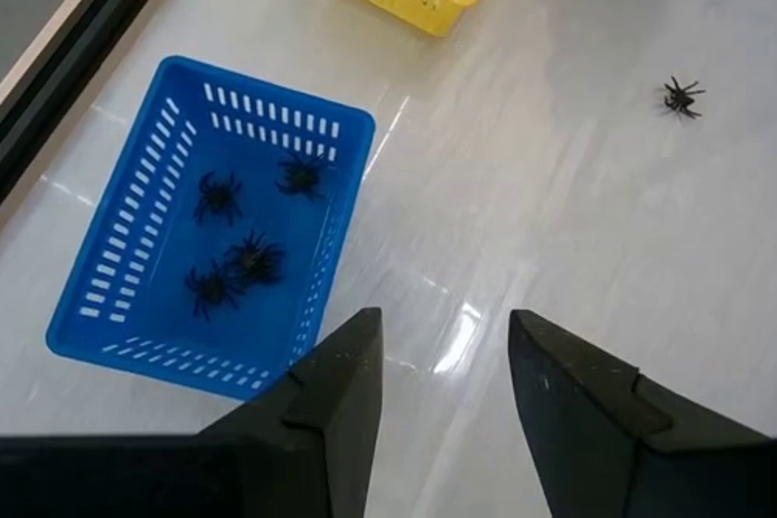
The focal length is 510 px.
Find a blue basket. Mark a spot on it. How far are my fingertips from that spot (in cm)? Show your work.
Where the fingertips would meet: at (448, 331), depth ≈ 11.0 cm
Blue basket: at (212, 224), depth ≈ 29.2 cm
Forward = object depth − fingertip depth = 29.2 − 11.0 = 18.2 cm
Right of the fingertips ≈ -12.1 cm
Down from the fingertips ≈ -3.0 cm
Distance = √(forward² + right² + down²) = √(18.2² + (-12.1)² + (-3.0)²) = 22.1 cm
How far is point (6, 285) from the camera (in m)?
0.273
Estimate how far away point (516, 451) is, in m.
0.295
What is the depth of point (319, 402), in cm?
6.5
